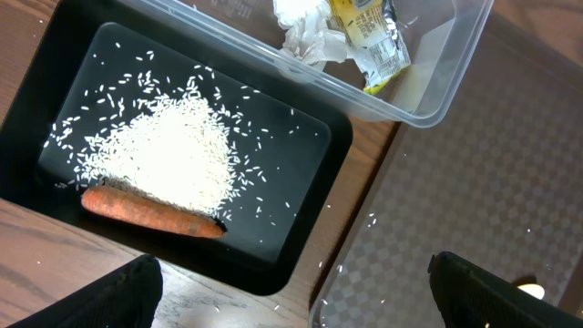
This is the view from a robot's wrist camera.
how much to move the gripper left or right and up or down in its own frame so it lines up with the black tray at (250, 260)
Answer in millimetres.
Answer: Move the gripper 44mm to the left and 150mm down.
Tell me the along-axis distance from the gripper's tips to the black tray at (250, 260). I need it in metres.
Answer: Something like 0.16m.
